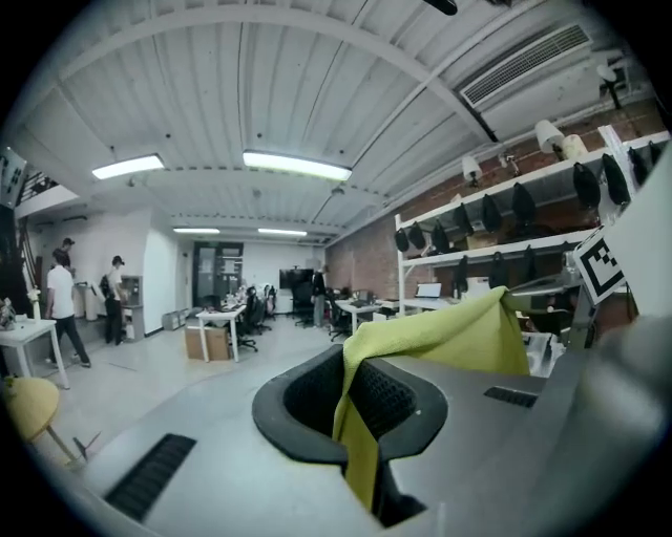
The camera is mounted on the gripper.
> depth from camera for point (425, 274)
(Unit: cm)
about 208.3 cm
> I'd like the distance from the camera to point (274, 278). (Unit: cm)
about 478.4 cm
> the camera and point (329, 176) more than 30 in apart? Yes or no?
yes
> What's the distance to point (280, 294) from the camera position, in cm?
about 499.5 cm
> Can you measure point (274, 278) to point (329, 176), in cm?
about 388.2 cm
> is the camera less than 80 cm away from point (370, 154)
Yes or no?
no
